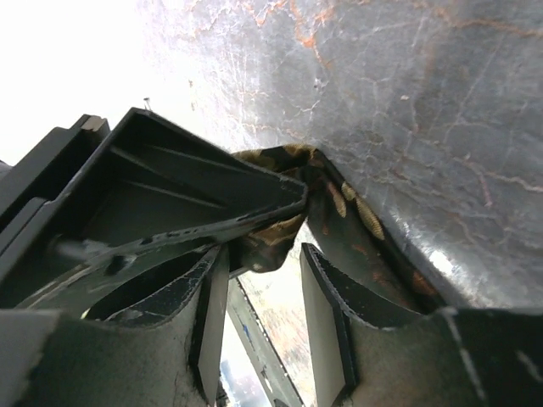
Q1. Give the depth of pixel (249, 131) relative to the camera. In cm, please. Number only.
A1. 24.5

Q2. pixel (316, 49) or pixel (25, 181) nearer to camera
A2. pixel (25, 181)

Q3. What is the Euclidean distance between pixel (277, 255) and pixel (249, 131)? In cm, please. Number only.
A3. 12.3

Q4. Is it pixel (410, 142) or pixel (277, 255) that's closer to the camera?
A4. pixel (410, 142)

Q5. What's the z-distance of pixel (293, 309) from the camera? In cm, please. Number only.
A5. 26.5

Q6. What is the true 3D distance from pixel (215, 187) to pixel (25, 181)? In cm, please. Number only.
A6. 6.5

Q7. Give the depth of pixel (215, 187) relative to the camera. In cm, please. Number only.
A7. 13.6

